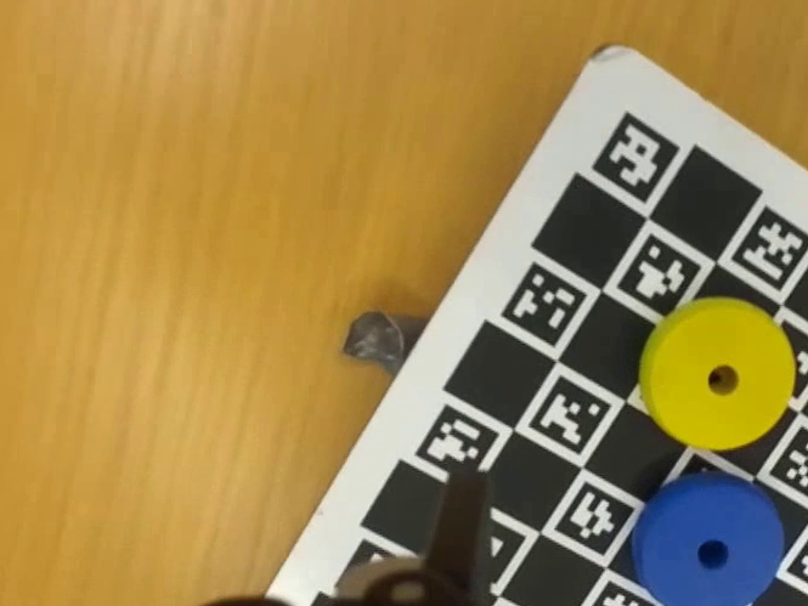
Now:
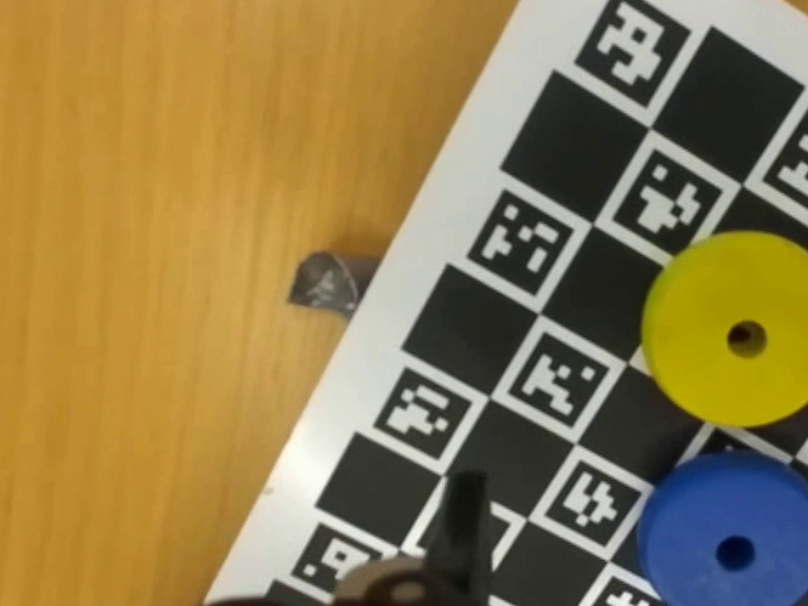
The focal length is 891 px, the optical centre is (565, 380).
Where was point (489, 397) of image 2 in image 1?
[513, 429]
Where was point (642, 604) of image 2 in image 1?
[632, 604]
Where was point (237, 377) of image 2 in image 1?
[285, 418]
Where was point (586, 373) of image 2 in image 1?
[592, 409]
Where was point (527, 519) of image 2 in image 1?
[540, 532]
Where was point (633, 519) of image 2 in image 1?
[627, 531]
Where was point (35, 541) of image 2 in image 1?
[82, 570]
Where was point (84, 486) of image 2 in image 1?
[134, 518]
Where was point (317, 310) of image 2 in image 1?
[362, 360]
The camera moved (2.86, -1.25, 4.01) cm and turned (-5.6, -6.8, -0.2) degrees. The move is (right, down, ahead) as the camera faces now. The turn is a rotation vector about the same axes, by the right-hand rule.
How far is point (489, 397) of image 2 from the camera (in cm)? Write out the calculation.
Match in image 1: (513, 429)
Lens distortion: small
With the camera's turn undone = (513, 429) rotated by (5.6, 6.8, 0.2) degrees = (619, 342)
Parallax in x = 619 - 489 = 130 px
Pixels from centre = 619 - 565 = 54 px
Depth = (focal length · move right - pixels from centre · move ahead) / parallax = (891 · 2.86 - 54 · 4.01) / 130 = (2548.26 - 216.54) / 130 = 2331.72 / 130 = 17.9 cm
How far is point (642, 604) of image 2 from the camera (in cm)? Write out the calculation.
Match in image 1: (632, 604)
Lens distortion: small
With the camera's turn undone = (632, 604) rotated by (5.6, 6.8, 0.2) degrees = (737, 516)
Parallax in x = 737 - 642 = 95 px
Pixels from centre = 737 - 565 = 172 px
Depth = (focal length · move right - pixels from centre · move ahead) / parallax = (891 · 2.86 - 172 · 4.01) / 95 = (2548.26 - 689.72) / 95 = 1858.54 / 95 = 19.6 cm
